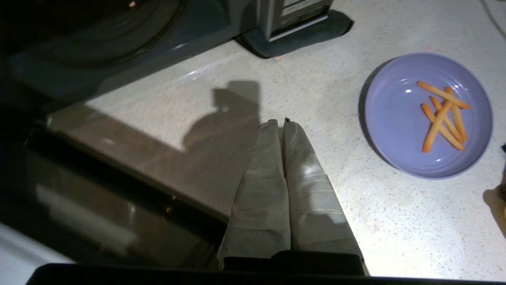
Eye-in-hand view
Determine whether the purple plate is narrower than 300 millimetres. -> yep
